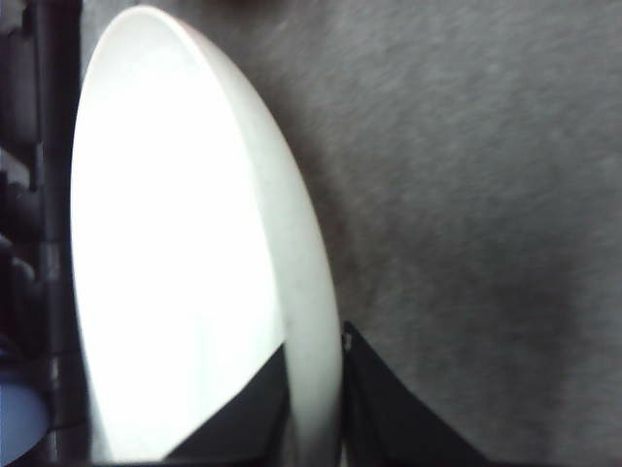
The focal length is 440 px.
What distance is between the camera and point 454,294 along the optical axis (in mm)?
129

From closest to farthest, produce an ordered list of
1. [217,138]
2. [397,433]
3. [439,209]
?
1. [397,433]
2. [439,209]
3. [217,138]

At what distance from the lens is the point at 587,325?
0.360ft

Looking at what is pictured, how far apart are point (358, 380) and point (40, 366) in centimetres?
25.4

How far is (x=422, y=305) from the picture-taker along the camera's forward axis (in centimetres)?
13.6

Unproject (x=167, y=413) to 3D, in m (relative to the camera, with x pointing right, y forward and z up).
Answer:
(-0.075, 0.212, -0.086)

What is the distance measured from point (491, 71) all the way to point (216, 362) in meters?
0.153

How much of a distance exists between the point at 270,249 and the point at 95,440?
291mm

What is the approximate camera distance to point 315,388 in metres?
0.083

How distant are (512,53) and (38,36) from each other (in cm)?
23.9

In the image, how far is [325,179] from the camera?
0.501 ft

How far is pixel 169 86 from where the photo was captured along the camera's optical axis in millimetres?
168

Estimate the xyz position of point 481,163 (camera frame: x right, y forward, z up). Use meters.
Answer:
(0.043, 0.121, 0.019)

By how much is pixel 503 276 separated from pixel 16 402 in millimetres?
277

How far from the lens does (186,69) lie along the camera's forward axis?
15.6 centimetres

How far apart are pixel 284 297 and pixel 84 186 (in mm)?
181

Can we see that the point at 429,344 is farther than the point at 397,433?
Yes

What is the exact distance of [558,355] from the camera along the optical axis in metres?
0.114

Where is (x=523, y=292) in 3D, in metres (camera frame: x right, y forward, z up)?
(0.053, 0.118, -0.016)

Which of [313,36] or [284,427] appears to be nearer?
[284,427]

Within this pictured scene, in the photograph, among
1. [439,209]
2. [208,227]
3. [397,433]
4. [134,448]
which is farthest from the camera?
[134,448]

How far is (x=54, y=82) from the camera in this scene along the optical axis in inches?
9.53

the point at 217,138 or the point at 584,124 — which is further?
the point at 217,138
